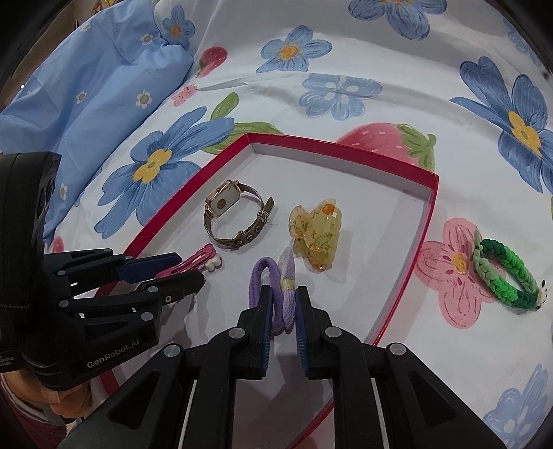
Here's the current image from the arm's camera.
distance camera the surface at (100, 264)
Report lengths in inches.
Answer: 4.6
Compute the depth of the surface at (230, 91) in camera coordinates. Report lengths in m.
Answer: 0.318
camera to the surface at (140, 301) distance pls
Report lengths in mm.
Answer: 98
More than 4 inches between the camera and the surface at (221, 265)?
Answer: yes
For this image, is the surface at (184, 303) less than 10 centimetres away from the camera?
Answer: no
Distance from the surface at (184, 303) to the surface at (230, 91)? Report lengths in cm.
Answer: 36.3
